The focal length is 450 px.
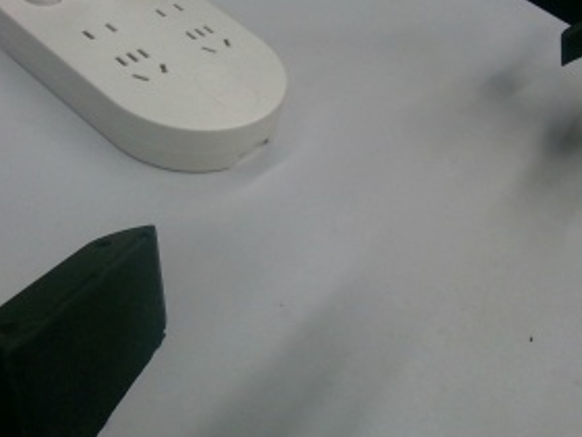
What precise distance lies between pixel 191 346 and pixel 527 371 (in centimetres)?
15.9

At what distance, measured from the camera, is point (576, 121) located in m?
0.360

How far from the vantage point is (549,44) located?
0.435 metres

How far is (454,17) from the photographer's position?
41.6cm

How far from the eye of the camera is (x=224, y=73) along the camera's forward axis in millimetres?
239

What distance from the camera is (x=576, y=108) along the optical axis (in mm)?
372

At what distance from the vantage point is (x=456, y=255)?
0.245 m

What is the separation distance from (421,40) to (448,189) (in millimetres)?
169

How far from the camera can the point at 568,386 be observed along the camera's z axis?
210mm

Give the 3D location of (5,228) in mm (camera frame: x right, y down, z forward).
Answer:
(-118, 4, 199)

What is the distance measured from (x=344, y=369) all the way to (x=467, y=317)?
2.90 inches

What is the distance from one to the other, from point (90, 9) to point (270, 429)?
0.735ft

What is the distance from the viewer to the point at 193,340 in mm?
188

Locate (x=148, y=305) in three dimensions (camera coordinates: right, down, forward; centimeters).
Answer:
(-2.6, 1.6, 8.5)

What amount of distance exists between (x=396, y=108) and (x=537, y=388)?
19.6 centimetres

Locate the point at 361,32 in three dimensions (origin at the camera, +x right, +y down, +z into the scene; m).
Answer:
(0.058, -0.152, 0.359)

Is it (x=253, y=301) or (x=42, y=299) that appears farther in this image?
(x=253, y=301)

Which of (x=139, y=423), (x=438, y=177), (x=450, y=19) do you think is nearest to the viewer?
(x=139, y=423)

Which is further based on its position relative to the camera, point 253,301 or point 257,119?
point 257,119

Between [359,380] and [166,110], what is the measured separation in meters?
0.149

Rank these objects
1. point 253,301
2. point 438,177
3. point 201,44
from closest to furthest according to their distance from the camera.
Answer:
point 253,301 < point 201,44 < point 438,177

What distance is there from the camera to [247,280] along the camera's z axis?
0.686 feet

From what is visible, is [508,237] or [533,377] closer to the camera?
[533,377]
